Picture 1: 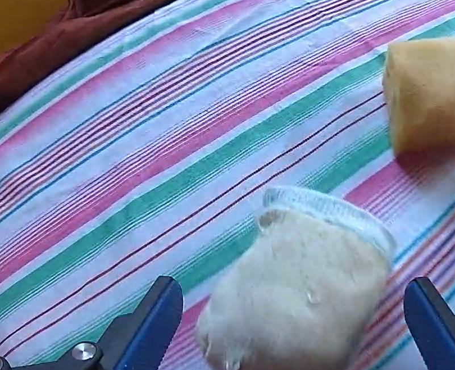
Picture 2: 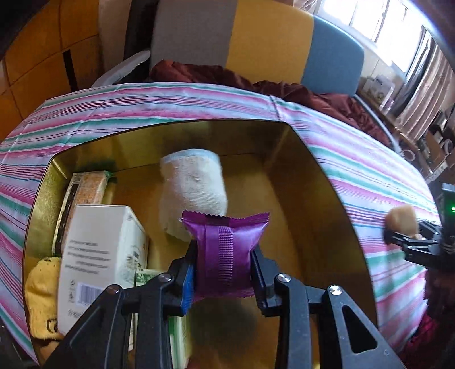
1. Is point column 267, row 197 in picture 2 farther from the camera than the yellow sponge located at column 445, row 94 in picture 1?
yes
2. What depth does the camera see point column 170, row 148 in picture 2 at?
about 0.171 metres
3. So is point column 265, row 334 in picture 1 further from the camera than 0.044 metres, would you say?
yes
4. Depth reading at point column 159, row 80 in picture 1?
about 0.220 metres
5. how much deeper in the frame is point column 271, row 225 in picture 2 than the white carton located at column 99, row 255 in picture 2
about 0.085 metres
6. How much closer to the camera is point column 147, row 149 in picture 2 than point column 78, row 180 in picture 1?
0.028 metres
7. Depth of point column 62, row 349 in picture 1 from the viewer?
about 0.145 metres
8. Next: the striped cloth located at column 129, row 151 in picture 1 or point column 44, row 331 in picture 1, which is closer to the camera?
point column 44, row 331 in picture 1
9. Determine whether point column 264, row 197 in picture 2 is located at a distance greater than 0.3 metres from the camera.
no
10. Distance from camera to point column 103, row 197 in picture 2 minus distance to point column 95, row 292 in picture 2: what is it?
about 0.082 metres
